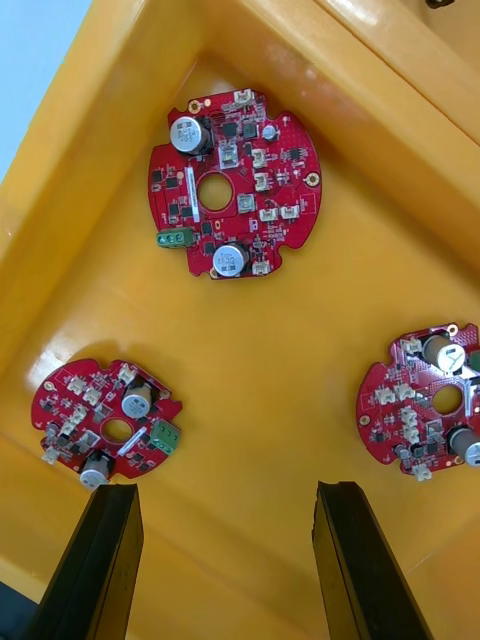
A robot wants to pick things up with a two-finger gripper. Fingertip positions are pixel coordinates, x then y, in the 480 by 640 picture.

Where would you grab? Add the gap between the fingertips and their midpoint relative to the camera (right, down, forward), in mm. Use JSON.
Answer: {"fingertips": [[221, 291], [265, 235]], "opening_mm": 38, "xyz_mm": [6, -24, 206]}

